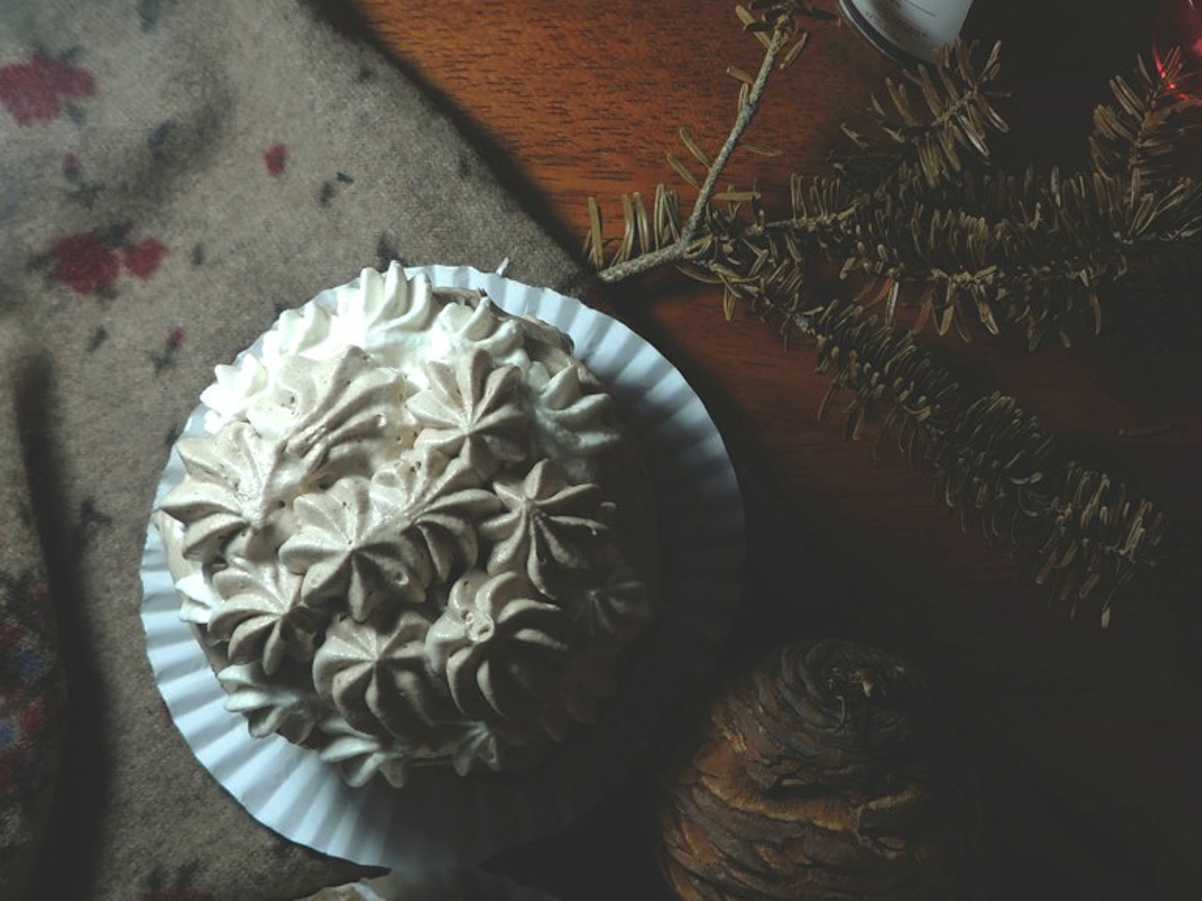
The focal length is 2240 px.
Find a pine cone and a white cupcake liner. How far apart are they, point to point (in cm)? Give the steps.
Pine cone: at (819, 814), depth ≈ 42.4 cm
White cupcake liner: at (585, 750), depth ≈ 44.1 cm
Gap in the image plane ≈ 4.7 cm
Depth gap = 44.1 - 42.4 = 1.7 cm
Straight-line distance = √(gap in the image plane² + depth gap²) = √(4.7² + 1.7²) = 5.0 cm
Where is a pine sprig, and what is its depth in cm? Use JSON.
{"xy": [943, 231], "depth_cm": 44.2}
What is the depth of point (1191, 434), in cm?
47.9
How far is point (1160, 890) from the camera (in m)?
0.470
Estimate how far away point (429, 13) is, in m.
0.489
